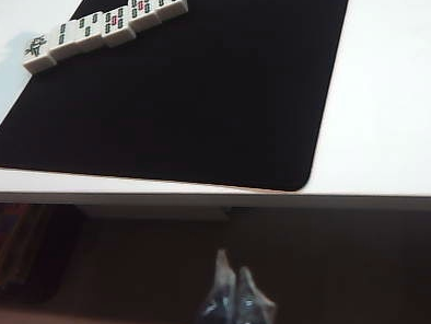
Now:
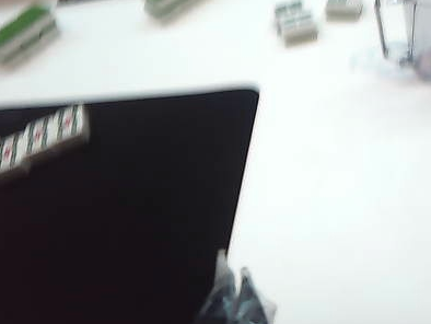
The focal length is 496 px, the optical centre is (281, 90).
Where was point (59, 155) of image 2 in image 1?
[162, 21]
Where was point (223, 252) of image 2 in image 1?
[320, 112]
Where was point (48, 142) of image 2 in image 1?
[151, 10]
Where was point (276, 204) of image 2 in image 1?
[372, 72]
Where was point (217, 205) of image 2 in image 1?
[312, 71]
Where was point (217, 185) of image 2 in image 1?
[312, 53]
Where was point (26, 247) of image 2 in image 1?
[136, 102]
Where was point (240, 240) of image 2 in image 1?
[336, 103]
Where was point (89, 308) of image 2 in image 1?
[195, 154]
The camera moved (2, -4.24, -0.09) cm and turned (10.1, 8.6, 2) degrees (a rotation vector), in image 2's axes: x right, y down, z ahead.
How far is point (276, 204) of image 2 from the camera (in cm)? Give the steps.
Same point in image 1: (372, 72)
Lens distortion: small
With the camera's turn undone = (372, 72) rotated by (-10.1, -8.6, -2) degrees = (298, 158)
Disparity in y = 158 - 204 = -46 px
Pixels from centre = 158 - 90 = 68 px
Depth = (focal length × move down - pixels from centre × move ahead) / disparity = (496 × (-4.24) - 68 × (-0.09)) / (-46) = (-2103.04 - (-6.12)) / (-46) = -2096.92 / (-46) = 45.6 cm
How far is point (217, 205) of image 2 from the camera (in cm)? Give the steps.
Same point in image 1: (312, 71)
Lens distortion: small
With the camera's turn undone = (312, 71) rotated by (-10.1, -8.6, -2) degrees = (238, 159)
Disparity in y = 159 - 205 = -46 px
Pixels from centre = 159 - 90 = 69 px
Depth = (focal length × move down - pixels from centre × move ahead) / disparity = (496 × (-4.24) - 69 × (-0.09)) / (-46) = (-2103.04 - (-6.21)) / (-46) = -2096.83 / (-46) = 45.6 cm
